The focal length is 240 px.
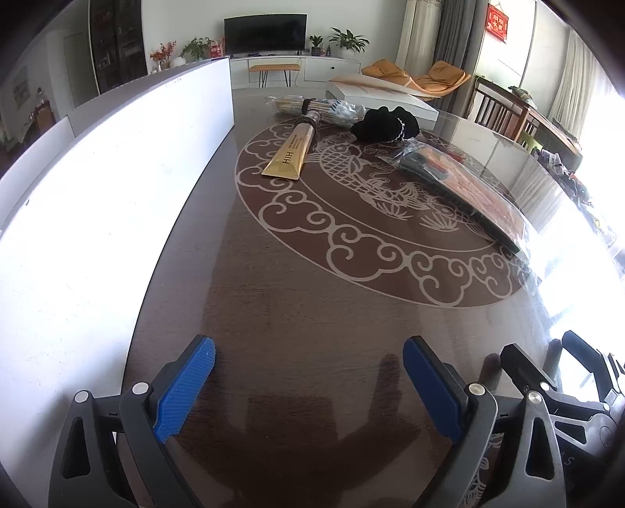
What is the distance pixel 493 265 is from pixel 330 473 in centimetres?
19.8

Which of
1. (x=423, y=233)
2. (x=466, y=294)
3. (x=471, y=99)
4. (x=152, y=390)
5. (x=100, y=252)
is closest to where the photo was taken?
(x=152, y=390)

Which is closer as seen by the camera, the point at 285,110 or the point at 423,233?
the point at 423,233

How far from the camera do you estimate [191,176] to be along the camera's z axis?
0.597 feet

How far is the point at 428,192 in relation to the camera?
209 mm

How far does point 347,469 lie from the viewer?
3.36 inches

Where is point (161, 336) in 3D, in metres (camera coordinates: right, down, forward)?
(-0.083, 0.037, 0.117)

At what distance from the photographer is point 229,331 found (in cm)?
12.3

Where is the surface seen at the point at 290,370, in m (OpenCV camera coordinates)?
(-0.008, 0.049, 0.114)

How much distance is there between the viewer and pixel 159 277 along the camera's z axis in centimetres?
13.9

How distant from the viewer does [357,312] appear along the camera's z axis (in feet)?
0.440

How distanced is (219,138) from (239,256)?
0.570ft

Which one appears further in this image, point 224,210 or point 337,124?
point 337,124

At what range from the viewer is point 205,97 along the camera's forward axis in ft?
0.557

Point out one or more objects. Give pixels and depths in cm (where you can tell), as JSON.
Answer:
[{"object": "gold tube", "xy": [291, 152], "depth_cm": 21.0}, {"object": "long white box wall", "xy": [98, 188]}, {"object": "clear bag", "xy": [461, 188]}, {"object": "flat white box", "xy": [383, 96], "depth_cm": 35.0}, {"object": "dark round table", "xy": [293, 297], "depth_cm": 13.7}]

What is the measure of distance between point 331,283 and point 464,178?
8.27 inches

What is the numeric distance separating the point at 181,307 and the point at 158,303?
17mm

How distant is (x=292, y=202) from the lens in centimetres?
18.3
